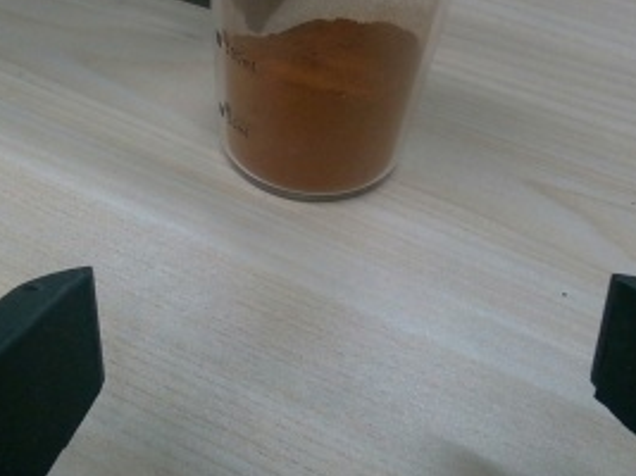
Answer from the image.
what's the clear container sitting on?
a light wood-grain surface

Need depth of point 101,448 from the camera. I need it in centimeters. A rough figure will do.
The distance from the camera to point 101,448 is 13 centimetres.

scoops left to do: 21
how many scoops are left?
There are 21 scoops left.

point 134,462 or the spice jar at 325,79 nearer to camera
Checking point 134,462 against the spice jar at 325,79, the one with less depth is point 134,462.

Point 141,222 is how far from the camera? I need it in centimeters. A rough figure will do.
The camera is separated from point 141,222 by 18 centimetres.

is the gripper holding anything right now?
No, the gripper is open and nothing is between its fingers.

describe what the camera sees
A clear container partly filled with orange-brown powder stands on a light wood-grain surface, with dark gripper fingers at the left and right edges.

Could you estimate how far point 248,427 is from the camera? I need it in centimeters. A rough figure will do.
In this image, the depth of point 248,427 is roughly 14 centimetres.

